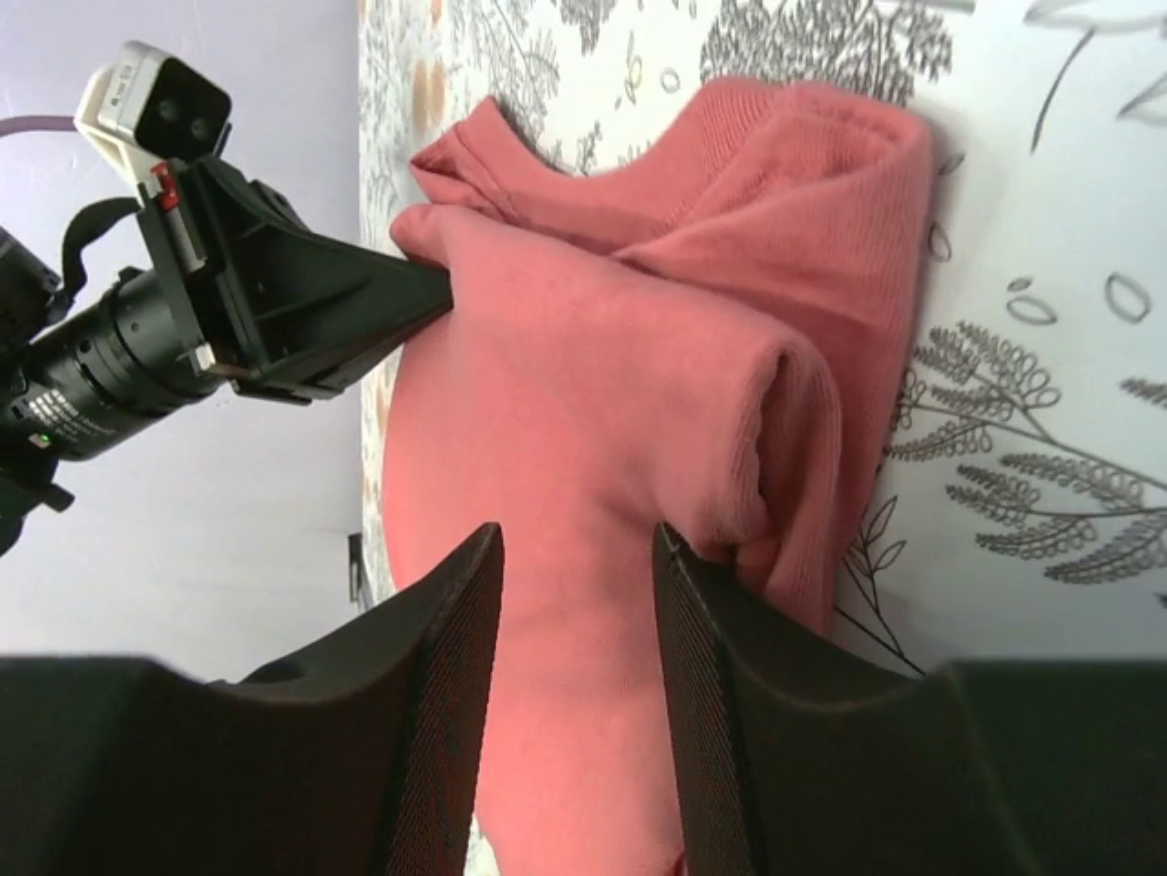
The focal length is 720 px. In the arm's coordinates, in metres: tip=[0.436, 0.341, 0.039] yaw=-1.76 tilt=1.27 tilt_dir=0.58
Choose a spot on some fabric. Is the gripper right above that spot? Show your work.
Fabric: pixel (675, 336)
Going straight down, the gripper lands at: (633, 532)
Offset right in the picture ≈ 0.031 m
Offset up in the picture ≈ 0.040 m
Picture right, in the arm's axes = (cos(yaw), sin(yaw)) = (cos(-1.76), sin(-1.76)) = (-0.188, -0.982)
Picture up, in the arm's axes = (-sin(yaw), cos(yaw)) = (0.982, -0.188)
Move = offset right * picture right + offset up * picture up = 0.031 * (-0.188, -0.982) + 0.040 * (0.982, -0.188) = (0.033, -0.038) m
New position = tip + move = (0.436, 0.341) + (0.033, -0.038) = (0.469, 0.303) m
Distance to move = sqrt(0.033^2 + (-0.038)^2) = 0.050 m
Lined up (within 0.02 m)? 0.050 >= 0.02, so no
